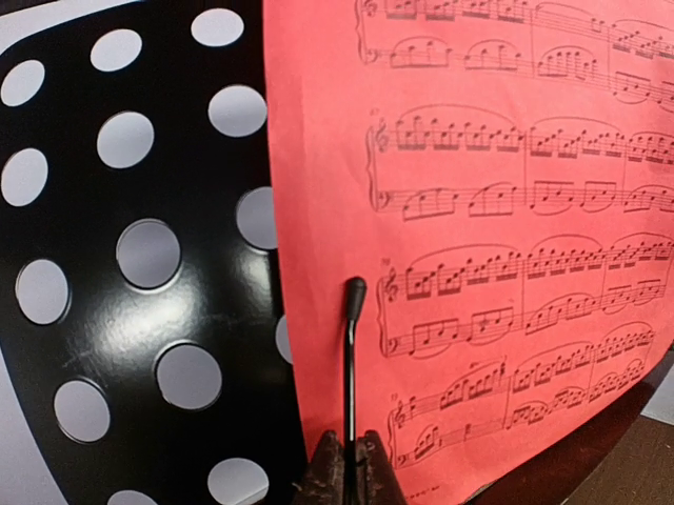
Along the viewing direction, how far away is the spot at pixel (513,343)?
141mm
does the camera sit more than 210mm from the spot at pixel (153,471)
no
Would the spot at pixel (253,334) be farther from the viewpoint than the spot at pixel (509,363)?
no
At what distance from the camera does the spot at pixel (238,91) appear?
120mm
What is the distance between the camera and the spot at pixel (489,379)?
139mm
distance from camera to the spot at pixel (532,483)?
123mm
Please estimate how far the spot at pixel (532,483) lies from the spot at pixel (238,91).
206mm
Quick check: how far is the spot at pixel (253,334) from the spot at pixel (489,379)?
99mm
